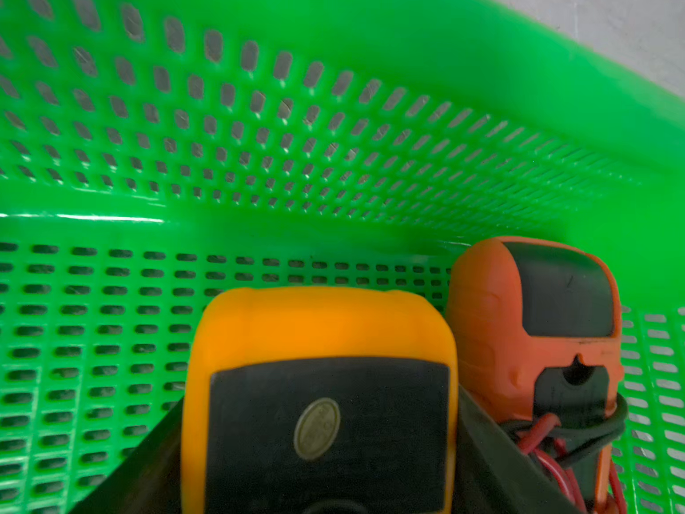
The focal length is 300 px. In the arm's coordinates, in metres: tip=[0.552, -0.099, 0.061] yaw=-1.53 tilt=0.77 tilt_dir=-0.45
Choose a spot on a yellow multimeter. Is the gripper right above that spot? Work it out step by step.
Yellow multimeter: pixel (321, 396)
Where the gripper would land: (323, 404)
Gap right in the image ≈ -0.014 m
Gap up in the image ≈ 0.011 m
Image right, in the arm's axes = (cos(yaw), sin(yaw)) = (cos(-1.53), sin(-1.53)) = (0.041, -0.999)
Image up, in the arm's axes = (-sin(yaw), cos(yaw)) = (0.999, 0.041)
Move = gap right * image right + gap up * image up = -0.014 * (0.041, -0.999) + 0.011 * (0.999, 0.041) = (0.010, 0.014) m
New position = tip + move = (0.552, -0.099) + (0.010, 0.014) = (0.562, -0.085) m
Distance to move = sqrt(0.010^2 + 0.014^2) = 0.017 m
Lined up (within 0.02 m)? 0.017 < 0.02, so yes
